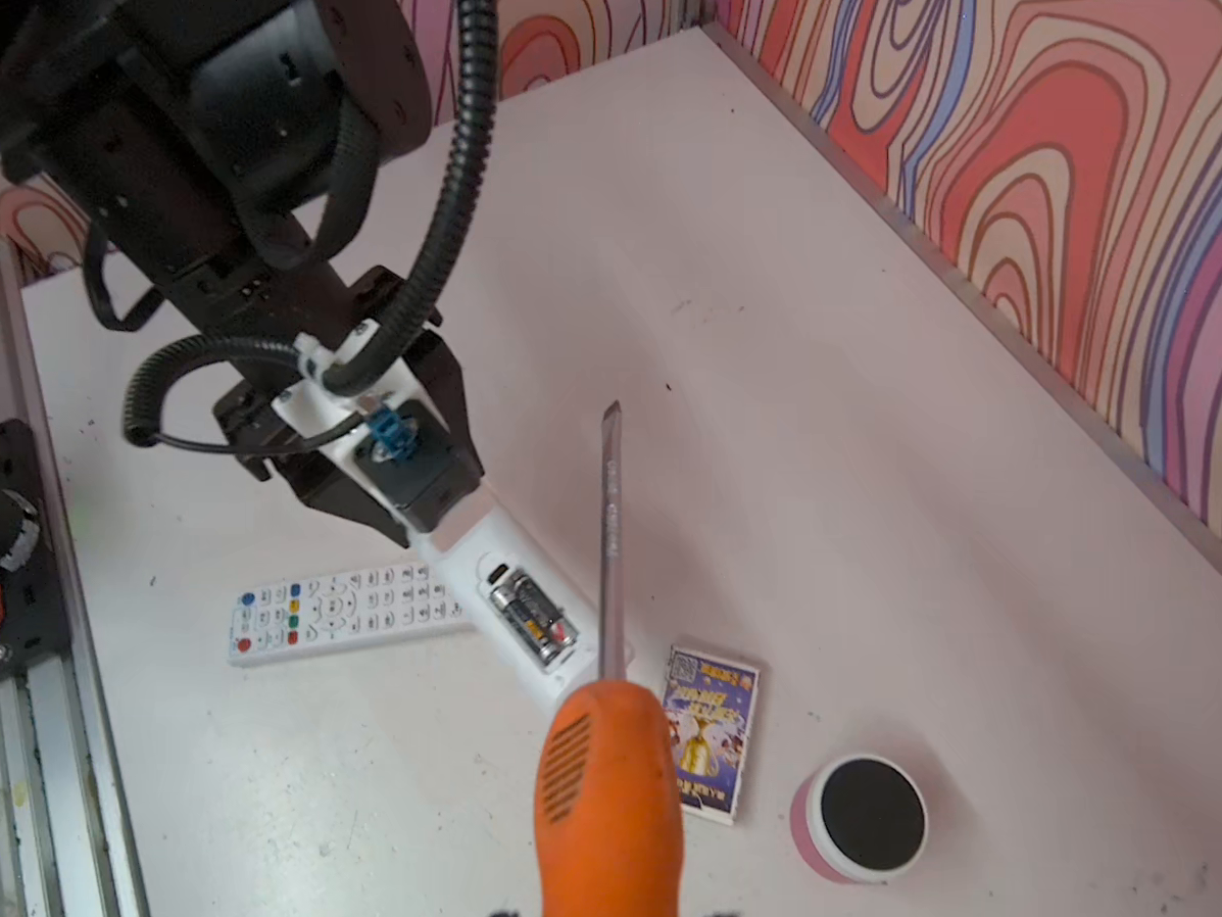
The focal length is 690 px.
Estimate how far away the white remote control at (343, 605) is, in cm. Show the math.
Real size ≈ 5.0 cm
Opposite edges: (338, 573), (350, 649)
Size in the image = √((350 − 338)² + (649 − 573)²) = 77 px
Distance from the camera = focal length × real size / size in the image = 690 × 5.0 / 77 = 44.8 cm
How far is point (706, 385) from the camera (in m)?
0.543
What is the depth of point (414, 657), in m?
0.458
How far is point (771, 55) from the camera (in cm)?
71.4
